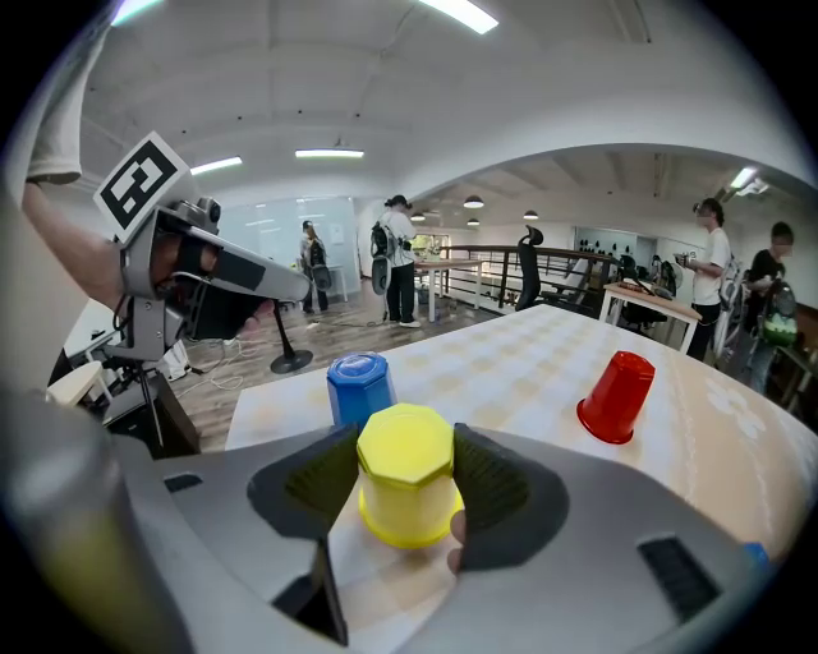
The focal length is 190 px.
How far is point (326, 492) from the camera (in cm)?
6.5
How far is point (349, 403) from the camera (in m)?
0.13
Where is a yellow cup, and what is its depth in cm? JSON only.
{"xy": [410, 498], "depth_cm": 7.1}
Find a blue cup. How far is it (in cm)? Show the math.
Pixel: (359, 382)
Endpoints: (330, 395), (392, 384)
Apparent size = √((392 - 330)² + (395 - 384)²) = 63 px
Physical size ≈ 4.6 cm
Depth = focal length · physical size / apparent size = 190 · 4.6 / 63 = 13.9 cm
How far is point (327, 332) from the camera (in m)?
2.33
